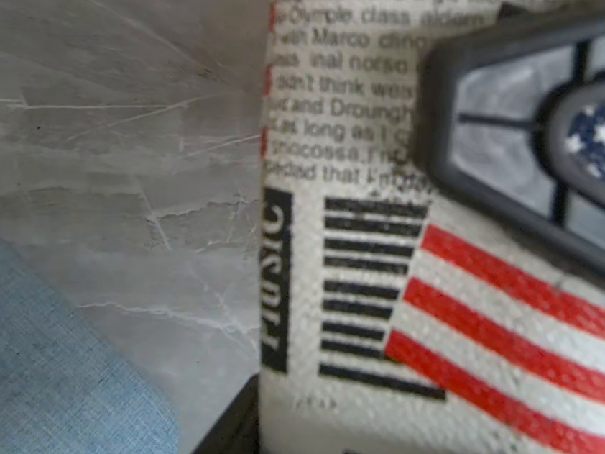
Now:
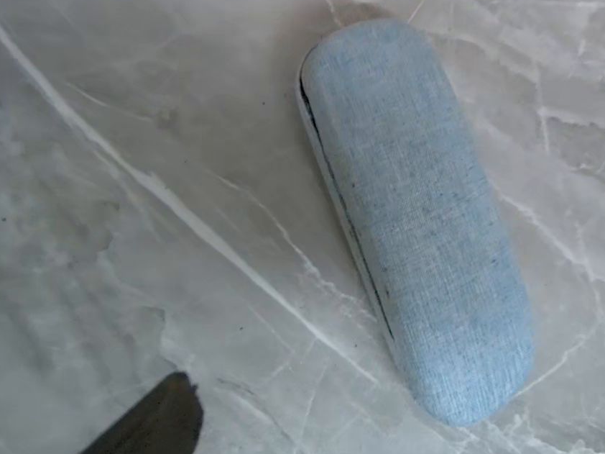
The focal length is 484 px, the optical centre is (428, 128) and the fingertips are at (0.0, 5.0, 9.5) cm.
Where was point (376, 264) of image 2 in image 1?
out of view
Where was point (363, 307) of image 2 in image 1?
out of view
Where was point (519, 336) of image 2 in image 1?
[151, 428]
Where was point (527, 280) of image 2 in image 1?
[171, 369]
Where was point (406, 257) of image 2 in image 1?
out of view
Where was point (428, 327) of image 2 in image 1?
out of view
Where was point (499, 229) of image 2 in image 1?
[102, 349]
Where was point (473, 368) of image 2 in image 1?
out of view
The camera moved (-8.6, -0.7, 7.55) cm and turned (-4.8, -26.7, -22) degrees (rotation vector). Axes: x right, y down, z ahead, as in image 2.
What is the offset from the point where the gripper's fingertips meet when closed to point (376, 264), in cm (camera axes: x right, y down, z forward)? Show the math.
Same point in image 1: out of view, so can't triangulate
Depth by eye: about 18.6 cm
Right of the camera: about -2.0 cm
Down from the camera: about 4.9 cm
From the fingertips = (right, down, depth) - fingertips = (-2.0, 4.9, 18.6) - (0.0, 5.0, 9.5) = (-2.0, -0.1, 9.1) cm
Between the fingers? no
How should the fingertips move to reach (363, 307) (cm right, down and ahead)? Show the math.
Same point in image 1: out of view, so can't triangulate
Depth by eye: about 21.0 cm
Right of the camera: about -2.8 cm
Down from the camera: about 7.3 cm
From the fingertips = (right, down, depth) - fingertips = (-2.8, 7.3, 21.0) - (0.0, 5.0, 9.5) = (-2.8, 2.3, 11.5) cm
Between the fingers? no
